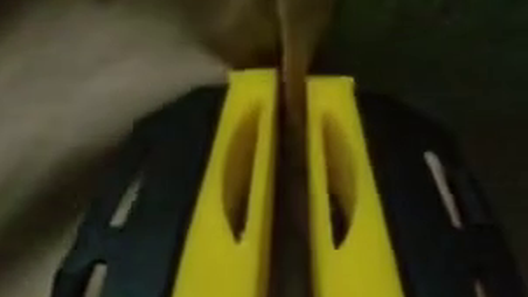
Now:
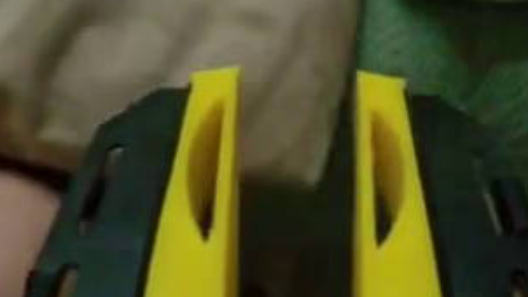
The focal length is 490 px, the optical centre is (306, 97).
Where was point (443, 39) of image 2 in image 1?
out of view
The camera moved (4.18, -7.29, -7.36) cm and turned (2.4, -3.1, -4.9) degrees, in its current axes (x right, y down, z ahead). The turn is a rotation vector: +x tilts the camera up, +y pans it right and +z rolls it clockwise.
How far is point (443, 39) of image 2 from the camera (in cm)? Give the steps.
Match in image 1: out of view, so can't triangulate
Depth ≈ 23.5 cm
